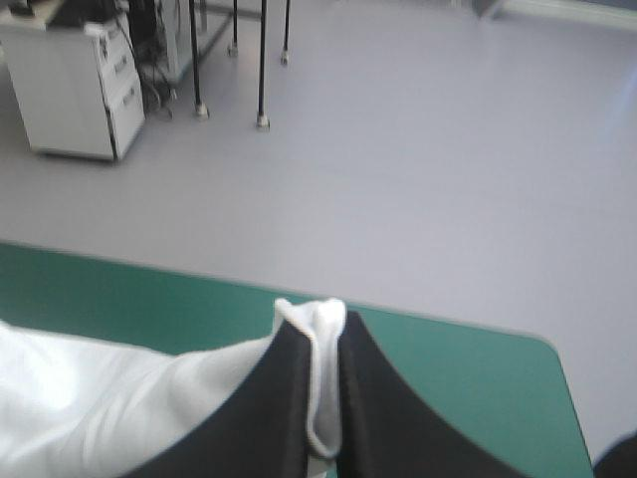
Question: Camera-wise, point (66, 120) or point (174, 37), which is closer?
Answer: Point (66, 120).

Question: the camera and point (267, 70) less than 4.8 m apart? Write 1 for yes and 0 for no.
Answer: 1

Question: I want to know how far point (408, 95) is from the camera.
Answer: About 3.12 m from the camera.

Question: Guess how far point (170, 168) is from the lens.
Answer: About 2.30 m from the camera.

